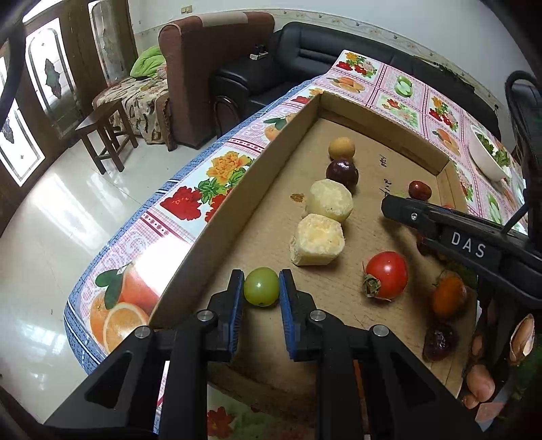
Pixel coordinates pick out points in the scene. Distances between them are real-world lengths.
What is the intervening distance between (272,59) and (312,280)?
1.573 m

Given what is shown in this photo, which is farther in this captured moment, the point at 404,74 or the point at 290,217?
the point at 404,74

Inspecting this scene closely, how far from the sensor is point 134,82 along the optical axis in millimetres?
1485

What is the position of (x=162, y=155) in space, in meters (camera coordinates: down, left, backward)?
(-0.497, 0.738, -1.388)

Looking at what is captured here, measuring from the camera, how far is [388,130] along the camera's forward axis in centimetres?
21.4

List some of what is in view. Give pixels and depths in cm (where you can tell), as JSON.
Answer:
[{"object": "orange", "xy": [448, 299]}, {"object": "dark plum", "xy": [342, 171], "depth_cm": 16.2}, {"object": "black sofa", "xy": [305, 58], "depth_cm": 109.8}, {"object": "shallow cardboard tray", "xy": [237, 190], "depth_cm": 13.1}, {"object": "wooden stool", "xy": [105, 132]}, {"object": "tan round fruit", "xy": [341, 147], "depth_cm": 18.2}]

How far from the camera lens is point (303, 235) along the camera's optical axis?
0.403 ft

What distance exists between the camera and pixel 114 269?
13.0 centimetres

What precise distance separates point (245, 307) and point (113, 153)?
1.587 m

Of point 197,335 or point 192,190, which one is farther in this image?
point 192,190

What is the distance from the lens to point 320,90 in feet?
1.013

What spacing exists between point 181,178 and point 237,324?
15.0 cm

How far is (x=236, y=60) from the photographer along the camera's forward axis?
1077 millimetres

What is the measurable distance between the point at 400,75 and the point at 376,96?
153 millimetres

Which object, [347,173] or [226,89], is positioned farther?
[226,89]

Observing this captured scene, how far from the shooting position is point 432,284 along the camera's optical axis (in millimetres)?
128

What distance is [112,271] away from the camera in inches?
5.06

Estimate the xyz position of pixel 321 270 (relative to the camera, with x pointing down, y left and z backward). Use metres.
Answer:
(0.034, -0.042, -0.137)
